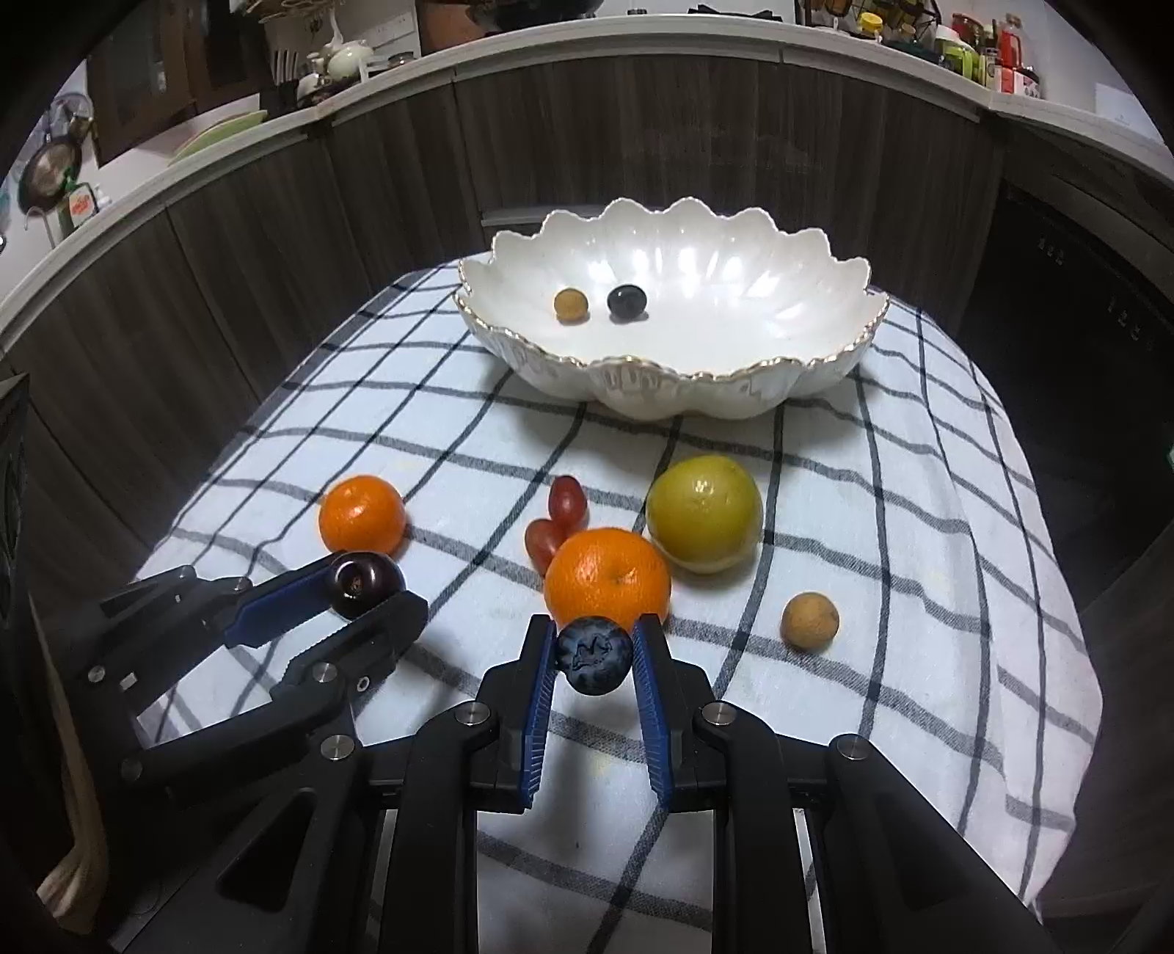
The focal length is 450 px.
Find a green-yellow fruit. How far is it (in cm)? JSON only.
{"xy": [703, 505], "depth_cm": 16.2}
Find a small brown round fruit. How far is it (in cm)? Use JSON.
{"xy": [808, 617], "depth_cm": 15.0}
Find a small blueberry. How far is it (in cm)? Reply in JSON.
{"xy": [593, 650], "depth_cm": 11.4}
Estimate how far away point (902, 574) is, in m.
0.170
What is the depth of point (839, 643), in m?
0.157
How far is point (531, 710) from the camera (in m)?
0.081
